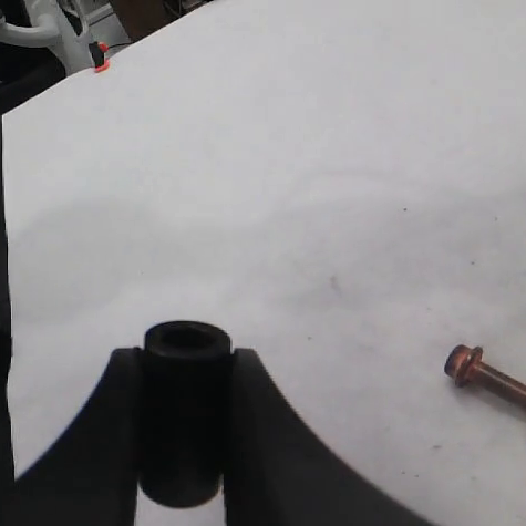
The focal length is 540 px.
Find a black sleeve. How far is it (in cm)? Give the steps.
Position in the image: (183, 411)
Edges: (182, 508), (188, 322)
Apparent span = √((188 − 182)² + (508 − 322)²) = 186 px
Real span ≈ 3.7 cm
Distance from the camera = focal length × real span ÷ apparent span = 540 × 3.7 ÷ 186 = 10.7 cm
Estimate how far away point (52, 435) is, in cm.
31.1
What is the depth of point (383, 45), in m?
0.430
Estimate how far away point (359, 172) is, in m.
0.352
